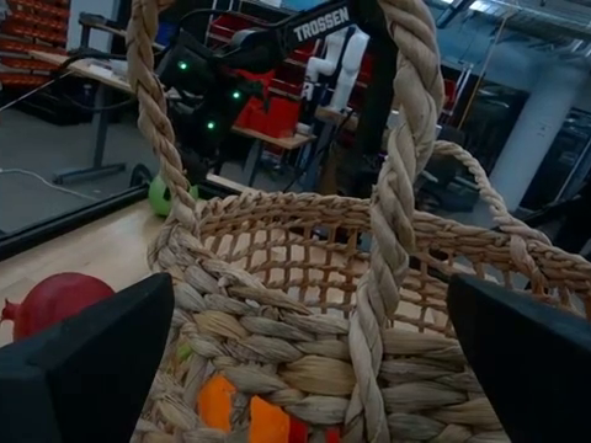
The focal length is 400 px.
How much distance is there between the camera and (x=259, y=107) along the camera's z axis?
223.5cm

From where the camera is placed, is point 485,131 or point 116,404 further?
point 485,131

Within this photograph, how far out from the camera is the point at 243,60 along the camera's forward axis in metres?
0.56

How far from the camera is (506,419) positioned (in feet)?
0.28

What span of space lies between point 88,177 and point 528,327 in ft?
11.18

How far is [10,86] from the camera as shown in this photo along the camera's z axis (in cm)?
400.0

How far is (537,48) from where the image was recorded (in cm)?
476.6

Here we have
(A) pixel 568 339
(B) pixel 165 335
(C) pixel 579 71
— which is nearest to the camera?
(A) pixel 568 339

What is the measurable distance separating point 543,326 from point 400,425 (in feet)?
0.19

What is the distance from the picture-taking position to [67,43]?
15.677ft

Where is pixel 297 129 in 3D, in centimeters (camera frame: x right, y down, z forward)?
(1.0, -59.9, 261.9)

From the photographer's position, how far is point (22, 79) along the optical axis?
13.335ft

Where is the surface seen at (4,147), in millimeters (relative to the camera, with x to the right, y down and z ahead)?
(-2324, -595, 3072)

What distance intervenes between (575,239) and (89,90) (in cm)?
441.3

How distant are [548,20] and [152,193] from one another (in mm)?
5466

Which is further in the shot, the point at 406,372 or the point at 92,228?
the point at 92,228

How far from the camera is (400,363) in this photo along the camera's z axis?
121 millimetres

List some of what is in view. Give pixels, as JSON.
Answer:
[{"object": "basket", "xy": [377, 271]}]
